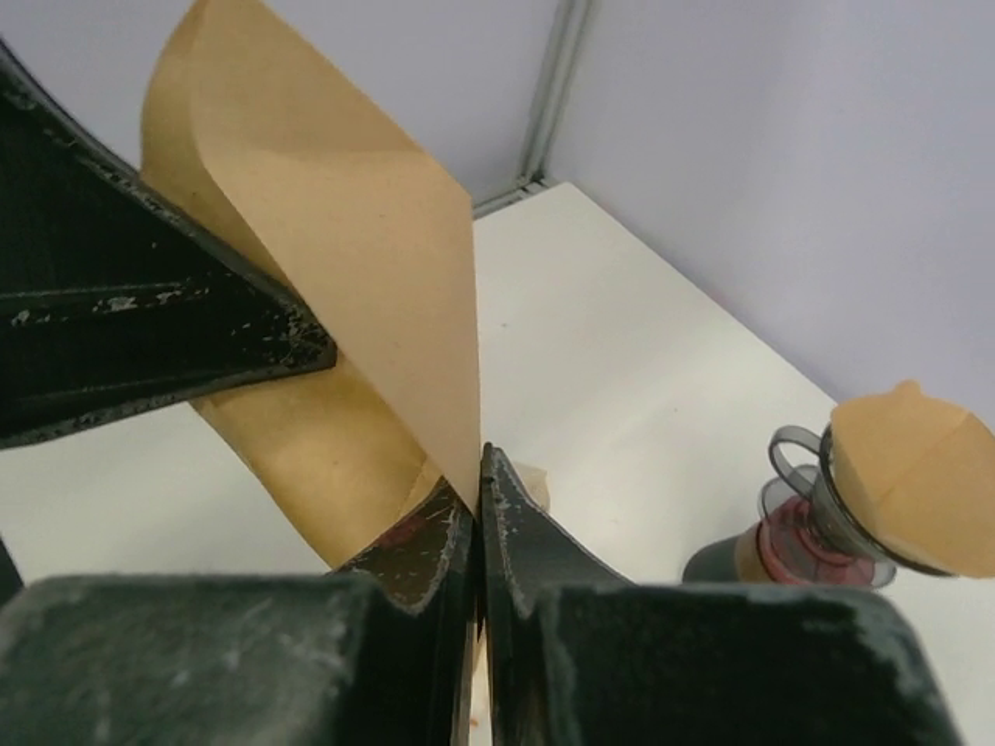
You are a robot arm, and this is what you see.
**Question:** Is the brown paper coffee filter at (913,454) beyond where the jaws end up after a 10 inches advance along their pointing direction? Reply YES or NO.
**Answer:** NO

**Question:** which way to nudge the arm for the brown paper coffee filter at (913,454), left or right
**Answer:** Right

